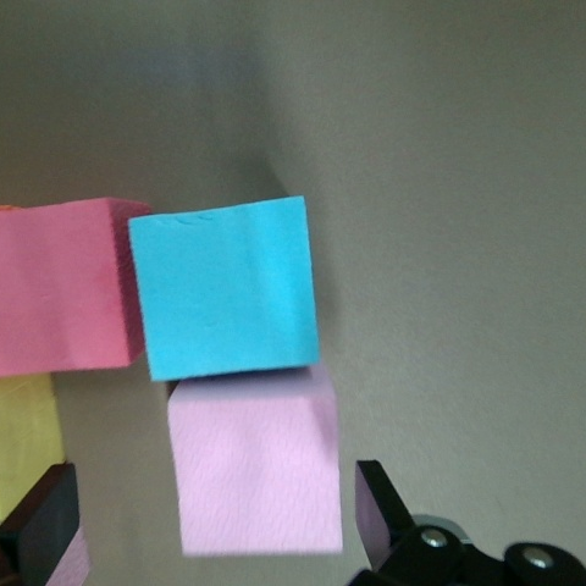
### What depth does the camera see the blue block at (225, 280) at? Report lengths in centimeters.
About 16.1 cm.

### Give the two-axis move, ignoring depth, that centers the gripper on the pale pink block at (254, 436). Report lengths in centimeters.
1.3 cm to the right, then 1.2 cm up.

### The blue block at (225, 280): lateral and vertical shift needed to align the TCP? Report lengths in centimeters.
0.3 cm to the right, then 6.5 cm up.

